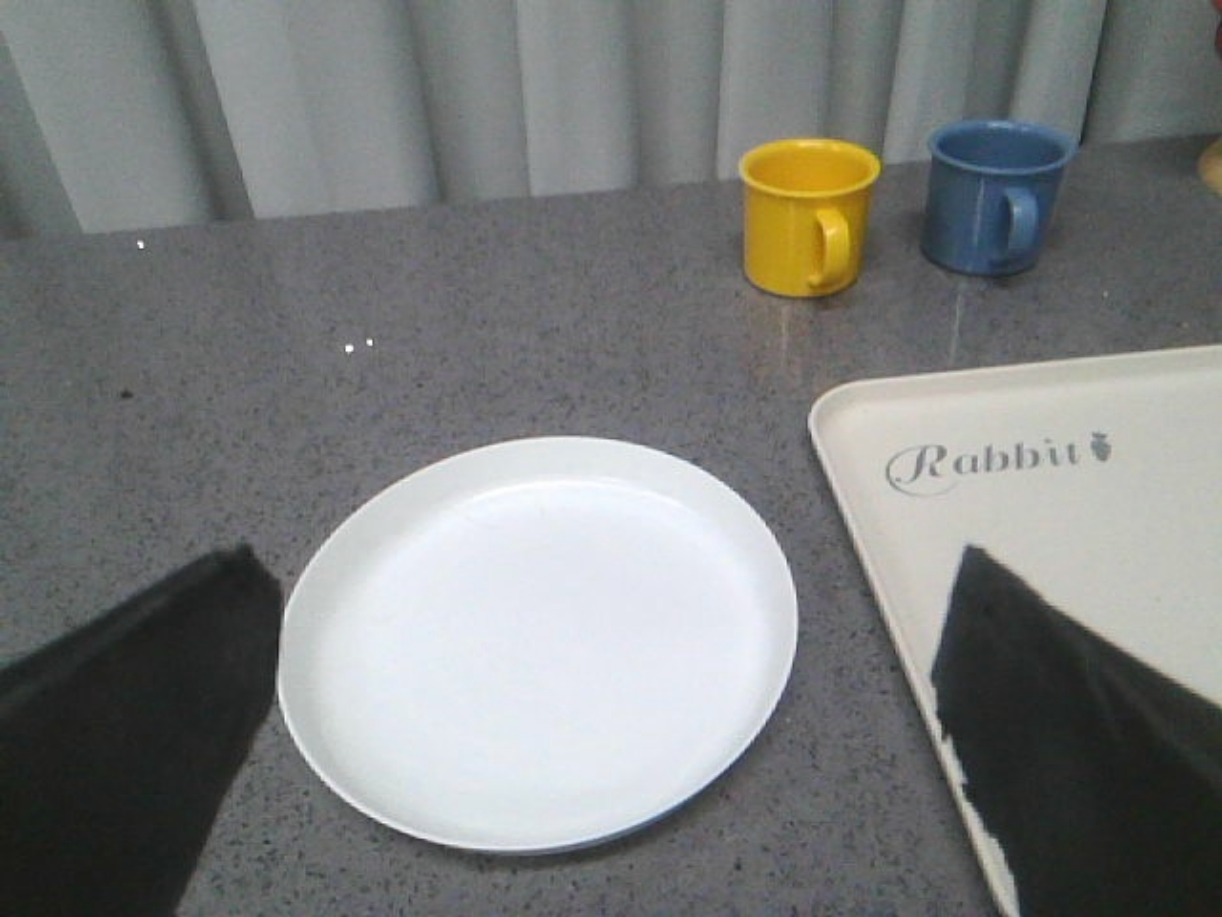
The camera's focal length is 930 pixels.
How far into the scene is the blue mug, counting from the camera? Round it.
51 cm
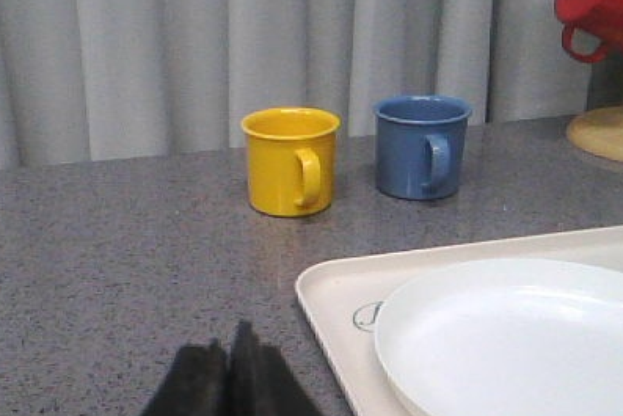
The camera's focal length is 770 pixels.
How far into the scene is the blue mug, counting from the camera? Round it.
58 cm
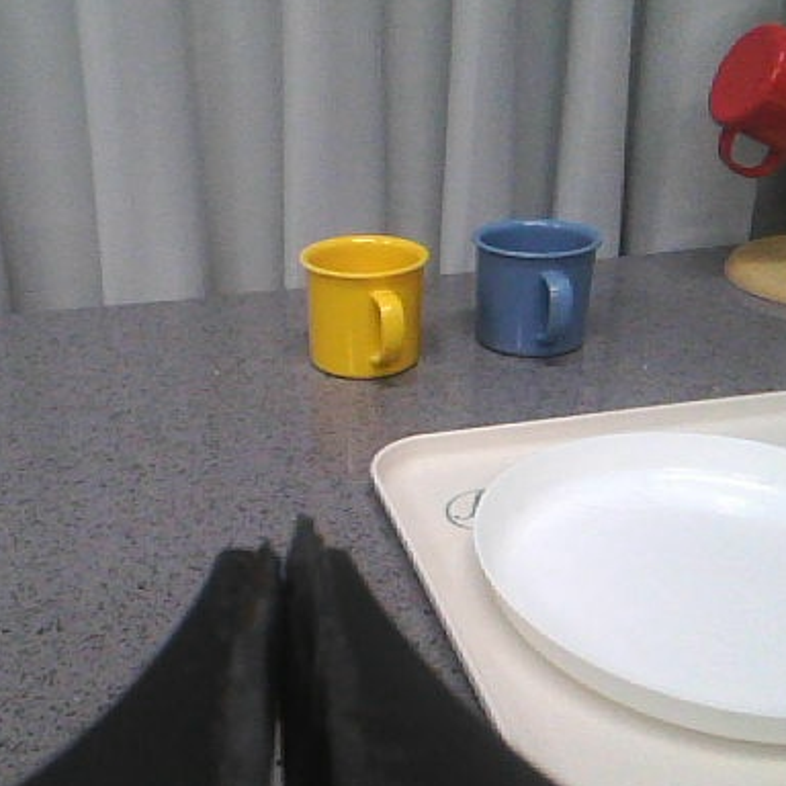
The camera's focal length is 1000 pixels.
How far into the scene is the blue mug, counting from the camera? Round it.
58 cm
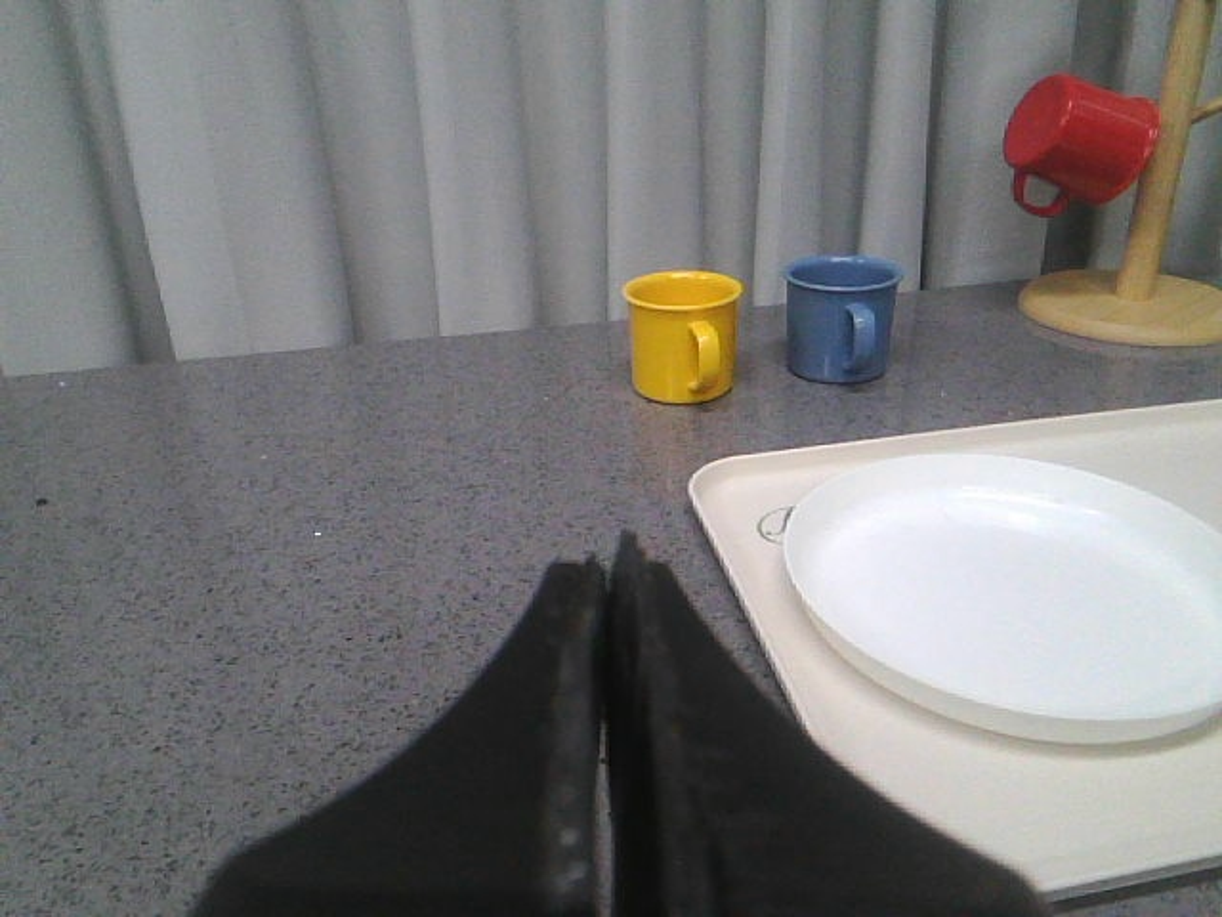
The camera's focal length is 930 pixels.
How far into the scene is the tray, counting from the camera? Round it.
29 cm
